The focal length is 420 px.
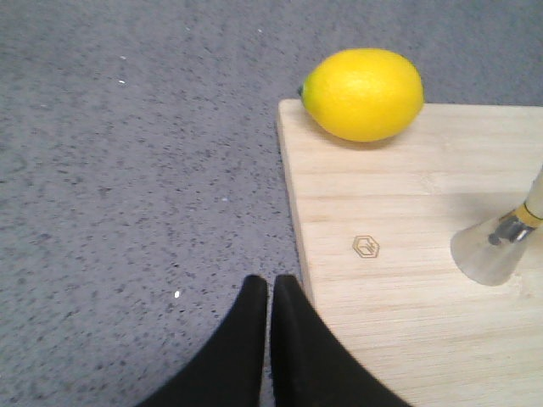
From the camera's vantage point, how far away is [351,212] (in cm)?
28.2

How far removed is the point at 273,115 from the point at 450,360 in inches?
8.66

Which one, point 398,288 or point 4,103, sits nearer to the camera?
point 398,288

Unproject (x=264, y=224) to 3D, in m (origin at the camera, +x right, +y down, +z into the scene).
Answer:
(-0.005, 0.026, 0.287)

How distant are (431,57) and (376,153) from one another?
0.191 m

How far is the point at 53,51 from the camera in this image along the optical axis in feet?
1.180

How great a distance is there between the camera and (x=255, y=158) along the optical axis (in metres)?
0.322

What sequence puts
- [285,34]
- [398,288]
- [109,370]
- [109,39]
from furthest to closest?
[285,34] > [109,39] > [398,288] > [109,370]

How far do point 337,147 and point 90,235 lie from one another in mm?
182

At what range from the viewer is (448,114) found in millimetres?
364

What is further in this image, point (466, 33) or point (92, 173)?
point (466, 33)

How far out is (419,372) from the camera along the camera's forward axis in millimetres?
224

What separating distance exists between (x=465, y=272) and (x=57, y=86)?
329 mm

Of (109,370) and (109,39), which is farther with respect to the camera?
(109,39)

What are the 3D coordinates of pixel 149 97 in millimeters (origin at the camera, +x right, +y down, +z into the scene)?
(-100, -72, 343)

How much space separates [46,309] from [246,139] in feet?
0.587

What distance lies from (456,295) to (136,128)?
0.252 metres

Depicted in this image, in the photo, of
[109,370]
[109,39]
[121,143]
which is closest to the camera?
[109,370]

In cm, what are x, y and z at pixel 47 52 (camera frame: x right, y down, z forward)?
(-19.0, -11.4, 35.7)

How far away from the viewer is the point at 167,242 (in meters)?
0.266

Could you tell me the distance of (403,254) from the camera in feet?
0.881

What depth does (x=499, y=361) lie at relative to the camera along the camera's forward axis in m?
0.234

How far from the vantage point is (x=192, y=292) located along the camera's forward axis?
0.249 metres
